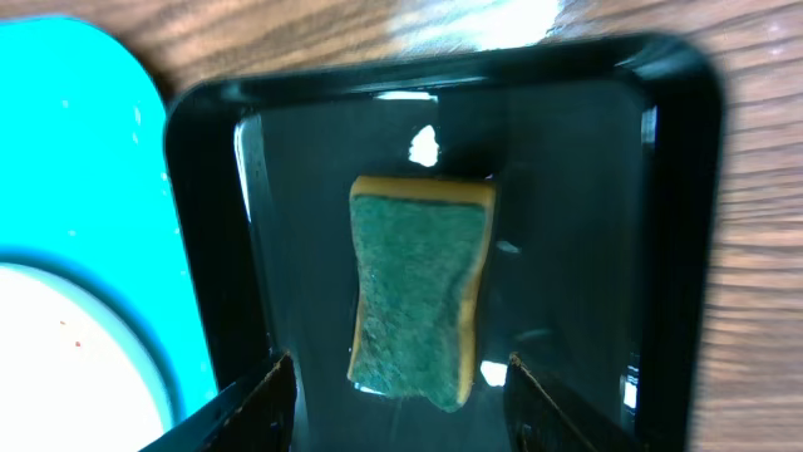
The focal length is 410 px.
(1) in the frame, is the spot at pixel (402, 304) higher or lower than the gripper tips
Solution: higher
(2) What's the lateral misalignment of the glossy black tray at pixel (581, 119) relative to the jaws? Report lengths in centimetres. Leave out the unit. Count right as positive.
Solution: 7.1
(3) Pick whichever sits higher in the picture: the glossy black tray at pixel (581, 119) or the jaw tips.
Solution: the glossy black tray at pixel (581, 119)
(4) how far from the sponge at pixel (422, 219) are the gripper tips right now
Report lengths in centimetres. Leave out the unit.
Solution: 6.8
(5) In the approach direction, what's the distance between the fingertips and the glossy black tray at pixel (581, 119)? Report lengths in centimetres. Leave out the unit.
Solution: 8.9
